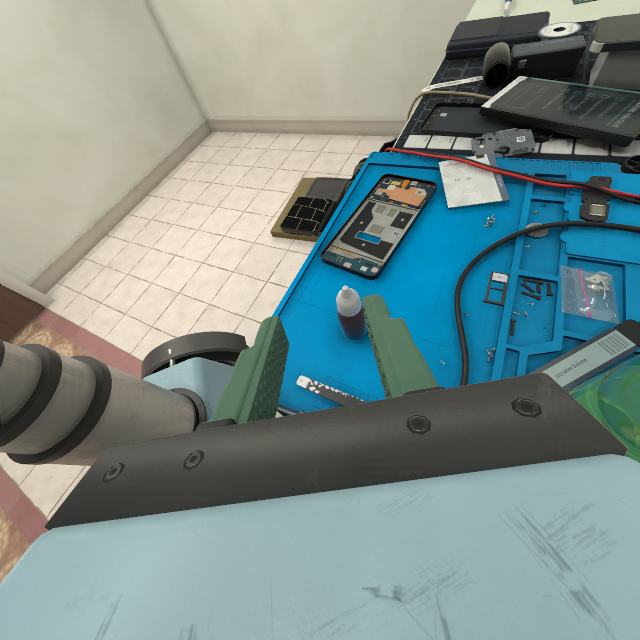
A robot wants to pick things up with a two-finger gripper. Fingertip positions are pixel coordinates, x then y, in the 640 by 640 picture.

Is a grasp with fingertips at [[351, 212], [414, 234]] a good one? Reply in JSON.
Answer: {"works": true}

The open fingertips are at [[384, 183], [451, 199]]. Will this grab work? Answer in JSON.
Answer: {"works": false, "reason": "finger_hits_object"}

